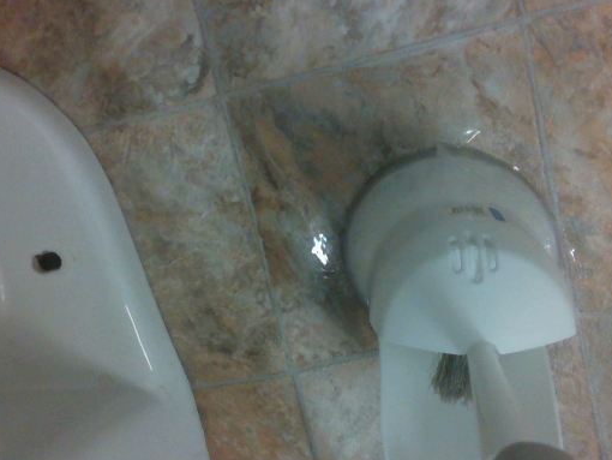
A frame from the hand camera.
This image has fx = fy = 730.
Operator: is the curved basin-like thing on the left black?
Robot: no, it's white
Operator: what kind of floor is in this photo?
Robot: it's a brownish, stone-look tiled floor with grey lines between the tiles.
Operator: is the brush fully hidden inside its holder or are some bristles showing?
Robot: some bristles are showing
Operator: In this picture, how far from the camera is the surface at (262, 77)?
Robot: It's about 462 mm away.
